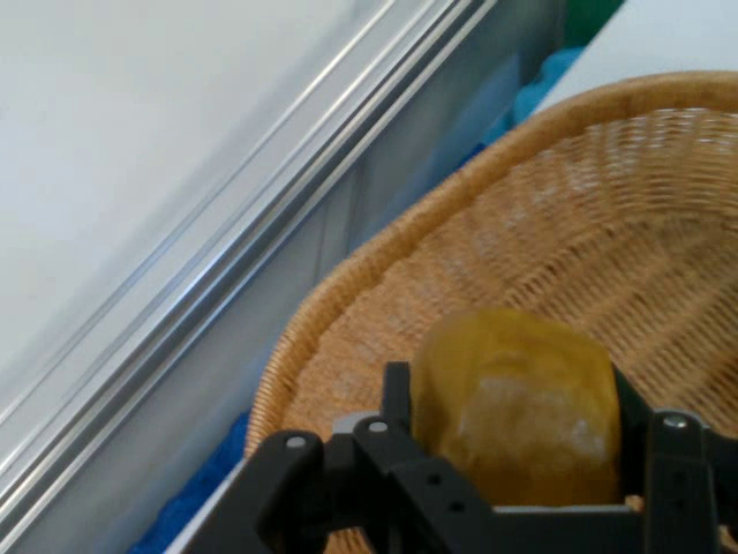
### How far is the pepper seen at (x=519, y=397) from where the picture was taken? Tell me briefly.
Maybe 143 millimeters.

### How far into the scene is the spot at (x=503, y=305), counting from the camera? Tell me briefly.
That's 405 millimeters.

### Let me know the depth of the spot at (x=535, y=523). Tell me briefly.
Somewhere near 103 millimeters.

### distance from camera to the spot at (x=117, y=148)? Tell me briefly.
The spot at (x=117, y=148) sits about 492 millimeters away.

### Find the distance between the spot at (x=117, y=148) and the pepper seen at (x=519, y=397). Tell me briefly.
Best guess: 422 millimeters.

### Tell me the distance from the viewpoint to the spot at (x=323, y=129). Tell me briefly.
538 millimeters, roughly.

